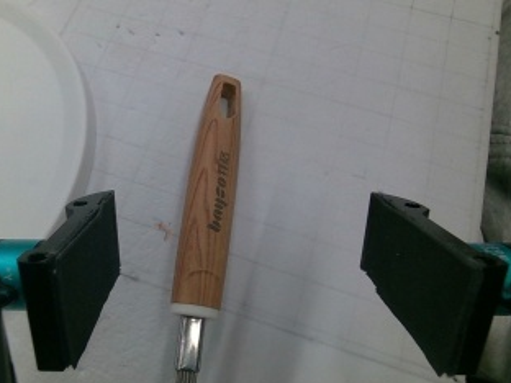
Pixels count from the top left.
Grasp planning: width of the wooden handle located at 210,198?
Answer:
That'd be about 2.1 centimeters.
